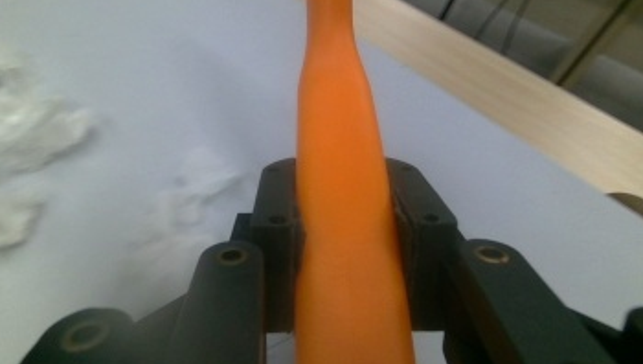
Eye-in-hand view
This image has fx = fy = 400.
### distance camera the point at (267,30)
0.239 m

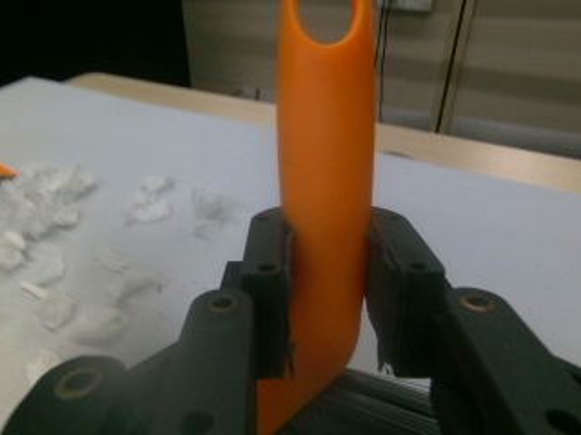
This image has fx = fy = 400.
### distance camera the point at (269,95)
2.046 m

